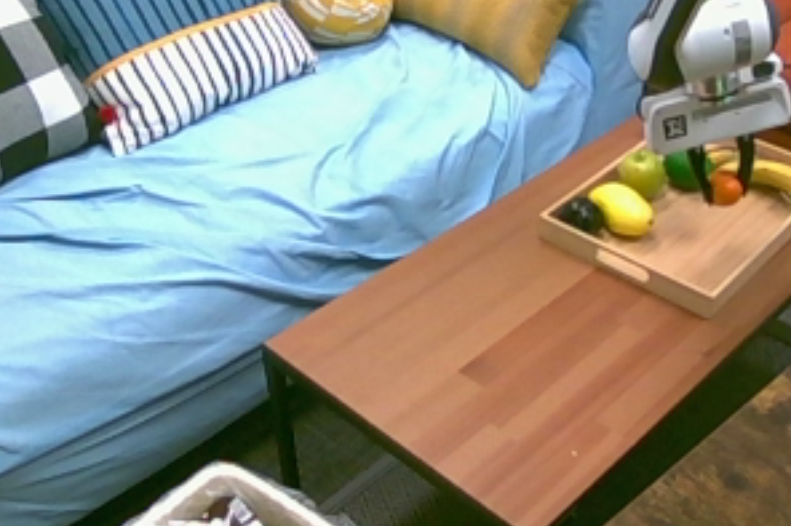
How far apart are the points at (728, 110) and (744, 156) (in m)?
0.077
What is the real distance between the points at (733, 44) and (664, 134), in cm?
20.1
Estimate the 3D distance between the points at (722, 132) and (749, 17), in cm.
21.7
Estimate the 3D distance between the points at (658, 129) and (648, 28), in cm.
20.5
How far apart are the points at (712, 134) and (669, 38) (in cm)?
25.9
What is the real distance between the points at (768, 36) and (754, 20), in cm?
2.6
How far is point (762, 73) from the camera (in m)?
1.373
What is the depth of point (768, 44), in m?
1.252
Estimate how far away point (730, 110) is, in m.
1.408
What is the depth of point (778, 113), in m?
1.417
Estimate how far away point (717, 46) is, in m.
1.236
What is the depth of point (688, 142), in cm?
142.0
